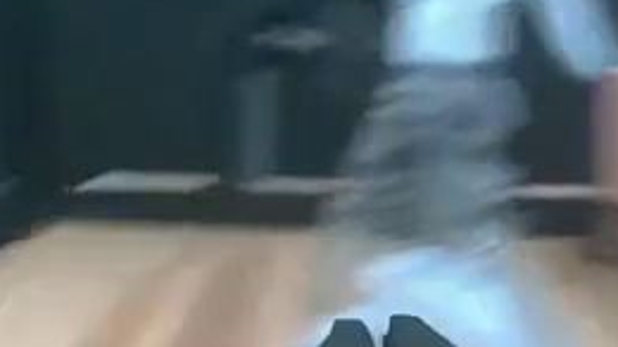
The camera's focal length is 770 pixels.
Operator: What's the distance from my viewpoint to the spot at pixel <295, 110>, in millimetres? Format: JSON
Robot: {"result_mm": 788}
Operator: How far back from the lens is the spot at pixel <478, 212>, in millimetres? Format: JSON
Robot: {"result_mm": 260}
Operator: From the camera's viewpoint, is the spot at pixel <295, 267> closer in than the spot at pixel <279, 203>? Format: JSON
Robot: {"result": true}
Operator: Which is nearer to us in this shot, the spot at pixel <440, 110> or the spot at pixel <234, 5>? Format: JSON
Robot: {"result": "spot at pixel <440, 110>"}
